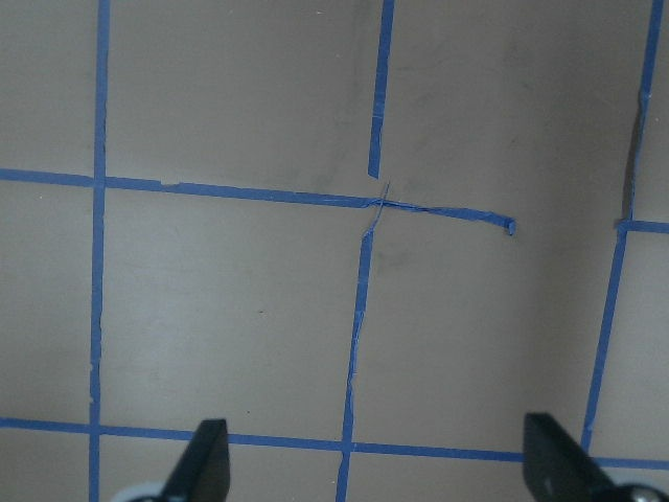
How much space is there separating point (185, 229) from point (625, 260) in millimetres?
409

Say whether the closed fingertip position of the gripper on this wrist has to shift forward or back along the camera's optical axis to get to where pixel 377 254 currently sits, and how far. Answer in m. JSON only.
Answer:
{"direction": "forward", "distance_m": 0.287}

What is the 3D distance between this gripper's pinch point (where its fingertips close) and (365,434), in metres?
0.337

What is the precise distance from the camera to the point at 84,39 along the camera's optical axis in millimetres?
414

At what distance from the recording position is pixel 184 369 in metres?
0.461

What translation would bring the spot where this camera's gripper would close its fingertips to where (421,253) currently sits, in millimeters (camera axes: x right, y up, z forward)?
(67, 57, 288)

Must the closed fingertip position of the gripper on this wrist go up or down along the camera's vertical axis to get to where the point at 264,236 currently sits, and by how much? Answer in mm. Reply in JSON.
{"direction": "up", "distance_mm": 72}

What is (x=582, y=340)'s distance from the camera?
465 millimetres

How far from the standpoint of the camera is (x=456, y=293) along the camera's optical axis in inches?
17.92

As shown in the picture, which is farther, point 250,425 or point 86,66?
point 250,425

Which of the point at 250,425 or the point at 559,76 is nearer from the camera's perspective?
the point at 559,76

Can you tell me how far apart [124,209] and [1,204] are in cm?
11.0

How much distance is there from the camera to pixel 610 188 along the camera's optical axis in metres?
0.443

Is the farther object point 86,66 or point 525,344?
point 525,344

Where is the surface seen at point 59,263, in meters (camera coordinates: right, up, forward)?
(-0.253, -0.009, 0.443)

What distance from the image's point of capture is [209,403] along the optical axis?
466 millimetres

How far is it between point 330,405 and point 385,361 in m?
0.068

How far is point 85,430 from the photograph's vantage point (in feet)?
1.535

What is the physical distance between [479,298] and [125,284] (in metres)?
0.329

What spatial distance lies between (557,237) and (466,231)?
0.085m

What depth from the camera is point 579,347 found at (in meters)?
0.466

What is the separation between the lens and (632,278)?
457 millimetres

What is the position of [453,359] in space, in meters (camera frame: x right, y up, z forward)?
(0.112, -0.102, 0.465)

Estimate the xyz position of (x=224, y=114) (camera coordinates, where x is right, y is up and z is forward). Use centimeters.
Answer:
(-9.8, 12.1, 42.6)

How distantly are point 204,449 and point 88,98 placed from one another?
394mm
